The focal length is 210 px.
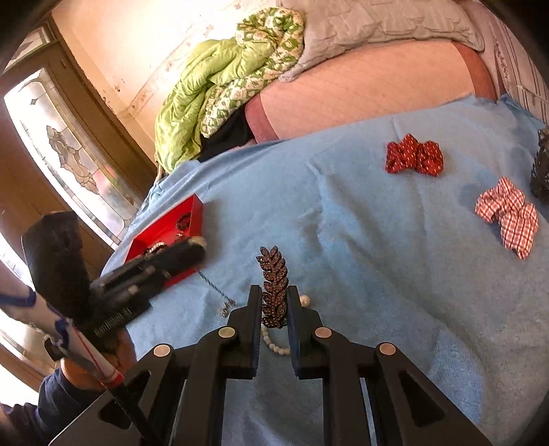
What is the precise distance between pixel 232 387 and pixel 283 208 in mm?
260

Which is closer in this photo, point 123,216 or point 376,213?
point 376,213

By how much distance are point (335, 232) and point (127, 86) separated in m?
1.439

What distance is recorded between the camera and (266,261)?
138 millimetres

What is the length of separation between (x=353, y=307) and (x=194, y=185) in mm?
597

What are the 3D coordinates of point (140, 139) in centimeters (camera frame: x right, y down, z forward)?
(-85.6, -63.5, 107.8)

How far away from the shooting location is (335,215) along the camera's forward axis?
263mm

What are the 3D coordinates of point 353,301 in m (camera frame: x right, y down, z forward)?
(0.075, 0.059, 0.174)

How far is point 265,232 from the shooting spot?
31.0 centimetres

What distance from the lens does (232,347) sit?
0.237 feet

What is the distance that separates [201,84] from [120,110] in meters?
0.850

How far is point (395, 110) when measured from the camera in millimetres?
398

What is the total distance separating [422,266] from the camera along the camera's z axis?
0.158 m

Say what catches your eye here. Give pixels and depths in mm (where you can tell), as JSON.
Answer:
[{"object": "pink pillow", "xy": [360, 93], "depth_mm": 412}, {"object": "checked bow", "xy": [508, 216]}, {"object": "crumpled green quilt", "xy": [206, 85], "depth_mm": 624}, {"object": "dark leaf-shaped brooch", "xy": [274, 284], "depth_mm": 123}, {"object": "red bow", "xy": [413, 159], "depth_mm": 218}, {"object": "blue blanket", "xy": [395, 274], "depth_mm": 169}]

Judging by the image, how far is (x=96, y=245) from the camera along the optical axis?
85.9 cm

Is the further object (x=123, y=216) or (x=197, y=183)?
(x=123, y=216)

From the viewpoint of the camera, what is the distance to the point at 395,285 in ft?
0.531

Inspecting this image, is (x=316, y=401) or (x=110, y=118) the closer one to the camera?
(x=316, y=401)
